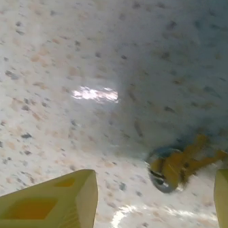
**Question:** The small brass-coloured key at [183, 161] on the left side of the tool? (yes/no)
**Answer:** No

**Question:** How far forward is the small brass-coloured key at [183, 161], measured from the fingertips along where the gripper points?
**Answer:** Around 0.2 inches

